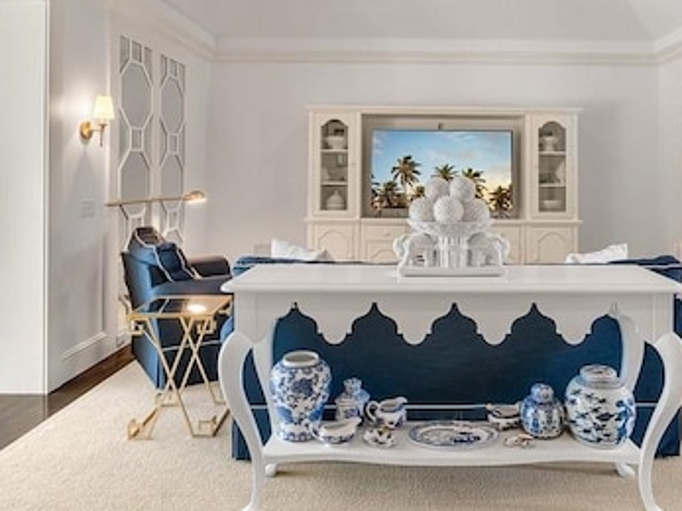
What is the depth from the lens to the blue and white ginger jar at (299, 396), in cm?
227.1
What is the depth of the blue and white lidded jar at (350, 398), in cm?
238.5
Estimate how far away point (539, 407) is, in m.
2.33
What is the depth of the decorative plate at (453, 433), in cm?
233.0
